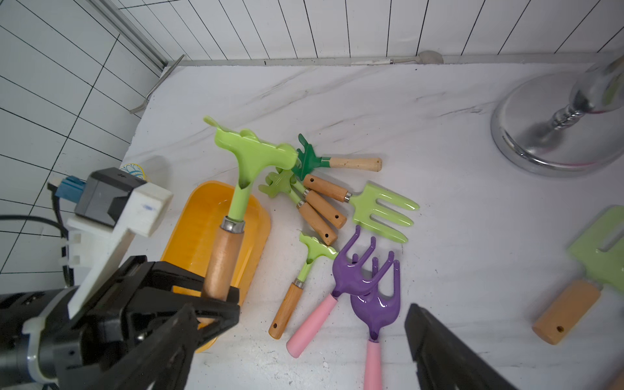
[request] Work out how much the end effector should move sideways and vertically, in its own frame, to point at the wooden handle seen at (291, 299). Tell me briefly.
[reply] The gripper should go 22 mm left and 206 mm down.
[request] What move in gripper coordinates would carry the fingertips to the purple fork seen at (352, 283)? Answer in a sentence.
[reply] Move the gripper 72 mm right, 174 mm down and 181 mm forward.
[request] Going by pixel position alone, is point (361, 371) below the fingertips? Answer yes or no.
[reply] Yes.
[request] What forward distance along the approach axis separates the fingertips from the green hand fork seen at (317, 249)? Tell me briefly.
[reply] That'd be 229 mm.
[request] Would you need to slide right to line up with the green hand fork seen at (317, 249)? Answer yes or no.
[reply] yes
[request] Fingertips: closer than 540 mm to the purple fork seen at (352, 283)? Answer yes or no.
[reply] yes
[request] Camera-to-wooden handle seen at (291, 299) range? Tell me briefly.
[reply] About 347 mm.
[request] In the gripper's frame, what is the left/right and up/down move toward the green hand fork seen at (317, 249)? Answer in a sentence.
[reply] It's 20 mm right and 154 mm down in the gripper's frame.
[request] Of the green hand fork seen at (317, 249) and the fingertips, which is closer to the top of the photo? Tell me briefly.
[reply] The green hand fork seen at (317, 249) is nearer the top of the photo than the fingertips.
